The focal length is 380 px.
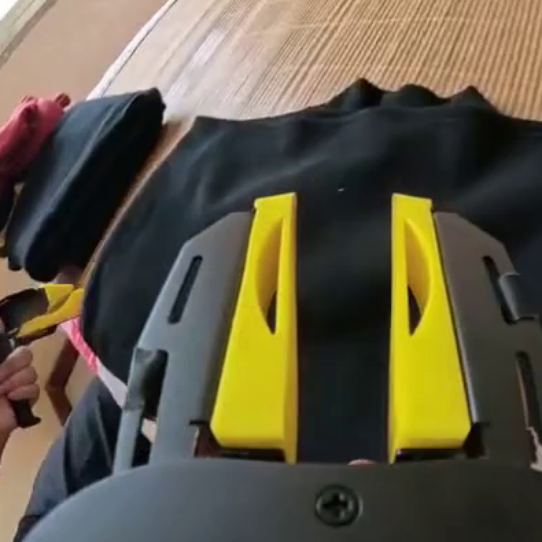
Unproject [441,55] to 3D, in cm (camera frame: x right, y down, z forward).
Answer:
(18.4, -23.6, 34.8)

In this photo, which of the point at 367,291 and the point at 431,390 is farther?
the point at 367,291

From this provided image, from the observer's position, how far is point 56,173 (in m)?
0.633

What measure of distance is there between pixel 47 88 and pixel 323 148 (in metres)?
1.503

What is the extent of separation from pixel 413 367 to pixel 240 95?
0.558 meters

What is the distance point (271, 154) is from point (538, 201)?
276 mm

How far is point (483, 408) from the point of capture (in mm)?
61

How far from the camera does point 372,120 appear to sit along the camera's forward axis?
1.093 ft

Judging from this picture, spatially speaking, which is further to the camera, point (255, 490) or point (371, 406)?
point (371, 406)

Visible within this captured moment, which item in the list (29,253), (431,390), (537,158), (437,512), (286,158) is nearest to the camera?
(437,512)

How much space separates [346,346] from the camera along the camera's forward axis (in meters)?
0.286

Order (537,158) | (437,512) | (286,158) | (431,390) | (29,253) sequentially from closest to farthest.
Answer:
(437,512)
(431,390)
(537,158)
(286,158)
(29,253)

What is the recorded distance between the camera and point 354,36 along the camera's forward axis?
44.4 cm

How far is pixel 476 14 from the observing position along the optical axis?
1.103 feet

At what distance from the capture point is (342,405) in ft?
0.898

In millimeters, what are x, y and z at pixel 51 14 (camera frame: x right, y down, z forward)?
(-948, -978, 1212)

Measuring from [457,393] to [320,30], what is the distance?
0.576 metres

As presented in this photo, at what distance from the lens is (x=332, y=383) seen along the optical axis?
0.929ft

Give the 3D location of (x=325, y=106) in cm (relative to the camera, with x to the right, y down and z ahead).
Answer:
(5.8, -18.2, 39.5)

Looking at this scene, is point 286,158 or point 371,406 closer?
point 371,406

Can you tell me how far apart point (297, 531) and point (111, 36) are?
1.817m

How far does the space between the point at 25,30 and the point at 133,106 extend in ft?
3.859

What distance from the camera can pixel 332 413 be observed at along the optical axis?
10.83 inches
